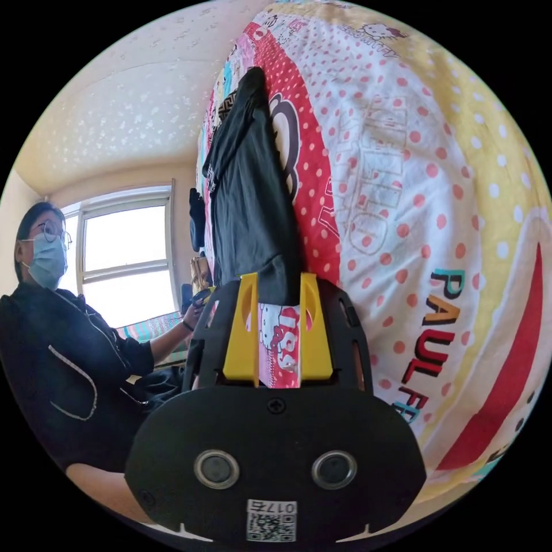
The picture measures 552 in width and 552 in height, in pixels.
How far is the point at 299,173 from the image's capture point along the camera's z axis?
14.1cm

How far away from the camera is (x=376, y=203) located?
0.271ft

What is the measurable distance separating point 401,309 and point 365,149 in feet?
0.348

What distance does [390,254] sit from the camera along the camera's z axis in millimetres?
80

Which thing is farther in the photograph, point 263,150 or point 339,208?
point 263,150

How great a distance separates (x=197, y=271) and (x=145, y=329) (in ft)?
4.016

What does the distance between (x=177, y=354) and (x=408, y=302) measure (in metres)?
1.638

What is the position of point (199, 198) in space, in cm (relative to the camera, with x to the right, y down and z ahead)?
(-48.3, -52.9, 87.8)

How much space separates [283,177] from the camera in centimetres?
16.1

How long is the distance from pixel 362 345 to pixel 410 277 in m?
0.047

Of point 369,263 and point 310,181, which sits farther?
point 310,181

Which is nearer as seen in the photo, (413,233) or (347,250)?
(413,233)

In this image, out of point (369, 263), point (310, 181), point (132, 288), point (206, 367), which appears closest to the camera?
point (206, 367)

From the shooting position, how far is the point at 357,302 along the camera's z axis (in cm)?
10.1

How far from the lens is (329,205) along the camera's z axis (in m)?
0.117

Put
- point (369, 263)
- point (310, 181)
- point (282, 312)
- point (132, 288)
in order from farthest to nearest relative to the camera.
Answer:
point (132, 288) → point (282, 312) → point (310, 181) → point (369, 263)

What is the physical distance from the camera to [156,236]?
4.977 feet

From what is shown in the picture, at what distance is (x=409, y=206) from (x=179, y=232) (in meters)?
1.817

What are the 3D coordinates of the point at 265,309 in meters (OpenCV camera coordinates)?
(-0.013, 0.039, 0.219)

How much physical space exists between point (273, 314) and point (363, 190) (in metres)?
0.164

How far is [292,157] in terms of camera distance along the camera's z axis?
0.143 meters

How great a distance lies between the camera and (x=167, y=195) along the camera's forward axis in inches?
57.58

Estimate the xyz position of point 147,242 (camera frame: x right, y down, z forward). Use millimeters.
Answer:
(-1476, -451, 1468)
